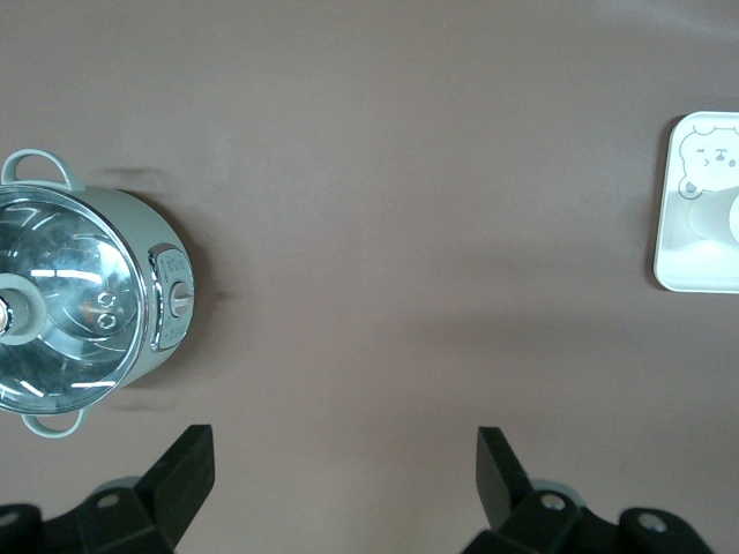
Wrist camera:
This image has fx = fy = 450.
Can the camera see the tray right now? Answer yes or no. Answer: Yes.
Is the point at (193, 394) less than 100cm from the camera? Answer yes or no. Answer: Yes.
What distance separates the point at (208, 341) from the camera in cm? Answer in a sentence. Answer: From the lens, the point at (208, 341) is about 59.8cm away.
